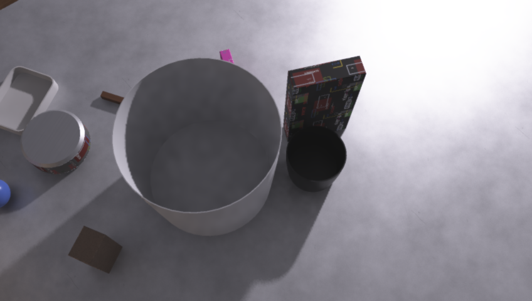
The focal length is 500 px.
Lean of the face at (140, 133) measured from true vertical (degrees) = 3
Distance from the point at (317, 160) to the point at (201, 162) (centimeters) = 15.9
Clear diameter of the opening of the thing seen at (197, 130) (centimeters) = 18.1
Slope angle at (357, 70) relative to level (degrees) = 0
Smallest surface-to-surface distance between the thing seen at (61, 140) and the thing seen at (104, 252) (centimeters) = 10.7
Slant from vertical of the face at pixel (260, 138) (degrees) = 5
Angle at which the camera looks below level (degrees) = 68
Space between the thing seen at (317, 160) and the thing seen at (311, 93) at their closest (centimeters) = 0.8
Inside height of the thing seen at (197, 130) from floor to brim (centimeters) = 15.0
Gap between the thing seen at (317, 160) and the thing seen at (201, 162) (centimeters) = 1.4
